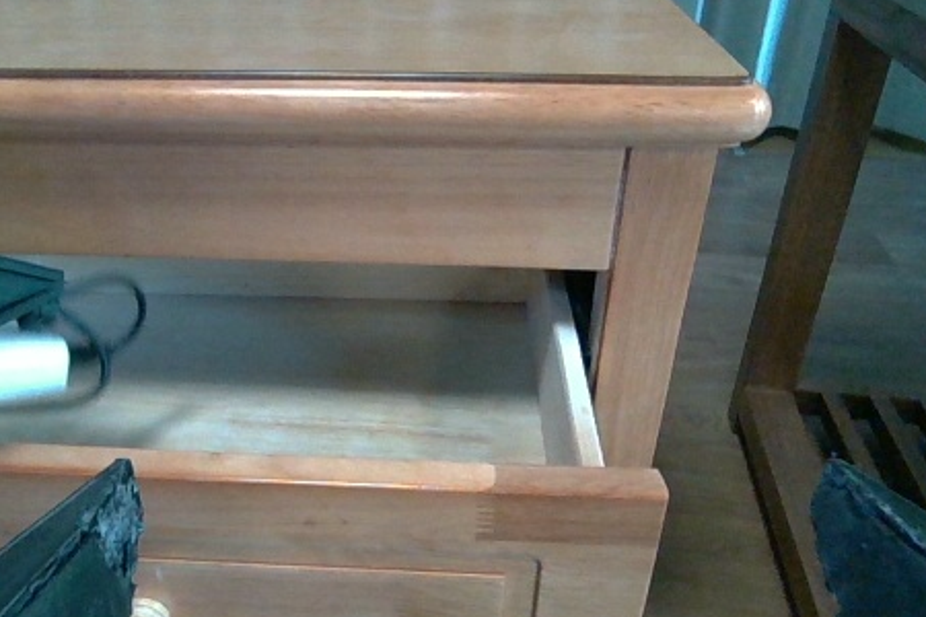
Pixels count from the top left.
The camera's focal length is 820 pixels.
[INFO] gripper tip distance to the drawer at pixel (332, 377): 15.5 inches
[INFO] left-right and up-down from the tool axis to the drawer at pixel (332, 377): left: 1.8 inches / down: 8.6 inches
